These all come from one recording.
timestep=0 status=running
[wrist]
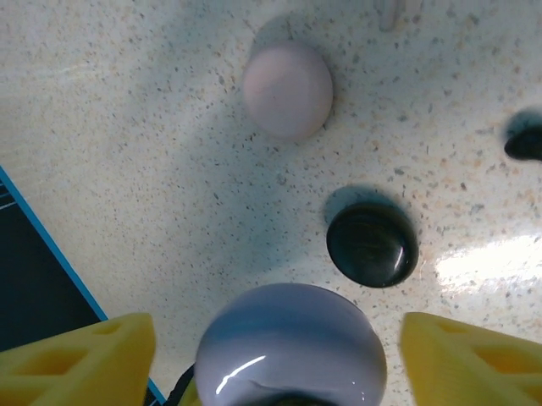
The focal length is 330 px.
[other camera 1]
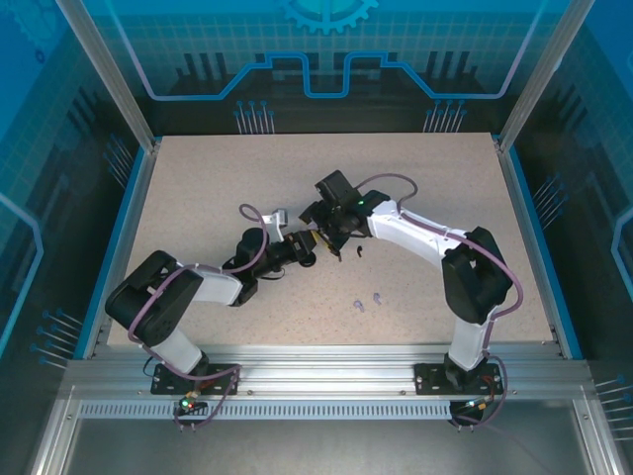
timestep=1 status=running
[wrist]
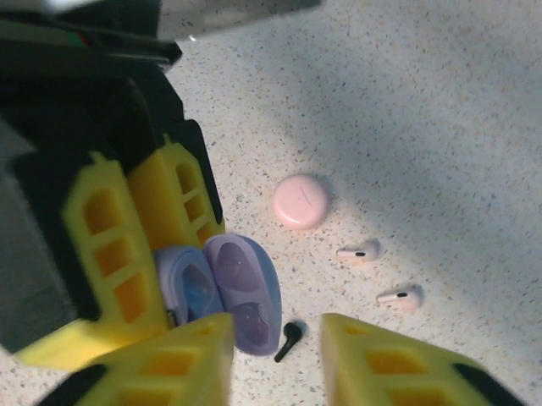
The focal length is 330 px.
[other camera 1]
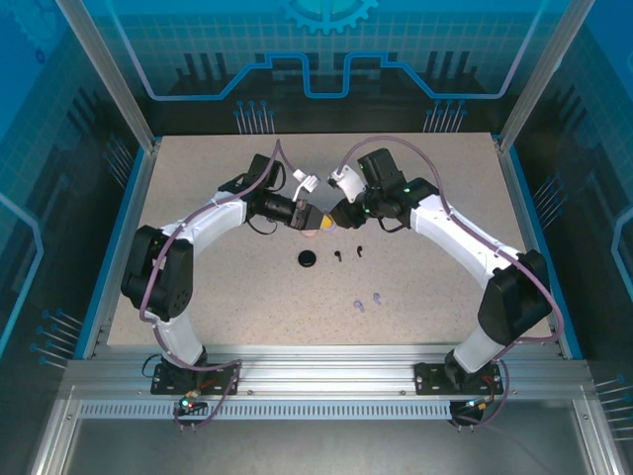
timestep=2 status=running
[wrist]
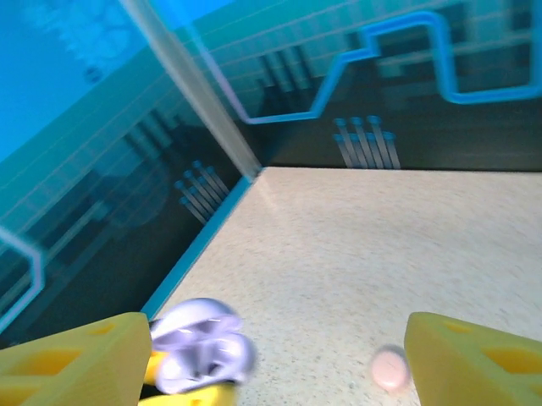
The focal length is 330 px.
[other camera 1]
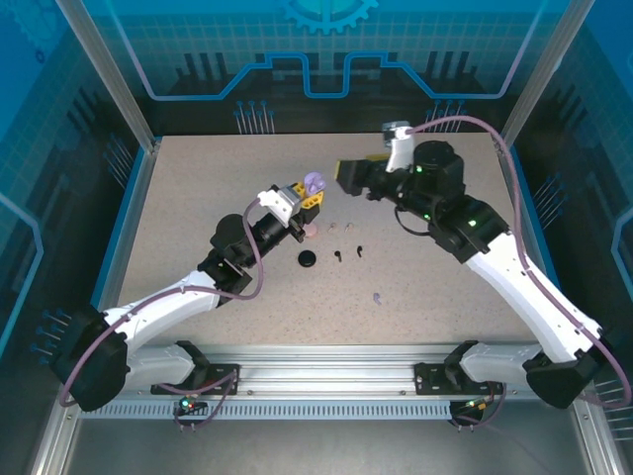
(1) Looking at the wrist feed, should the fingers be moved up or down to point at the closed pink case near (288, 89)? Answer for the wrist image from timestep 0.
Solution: up
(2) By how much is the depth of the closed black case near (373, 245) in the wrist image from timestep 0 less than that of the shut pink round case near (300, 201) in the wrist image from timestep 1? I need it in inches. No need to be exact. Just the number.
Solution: 4
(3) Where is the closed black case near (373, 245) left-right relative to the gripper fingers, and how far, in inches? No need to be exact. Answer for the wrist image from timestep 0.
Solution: 2 right
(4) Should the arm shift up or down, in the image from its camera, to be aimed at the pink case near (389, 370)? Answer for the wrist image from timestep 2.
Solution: down
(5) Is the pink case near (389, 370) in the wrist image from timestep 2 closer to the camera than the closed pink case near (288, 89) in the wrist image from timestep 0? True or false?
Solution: false
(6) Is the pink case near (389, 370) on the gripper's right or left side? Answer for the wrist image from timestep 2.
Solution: right
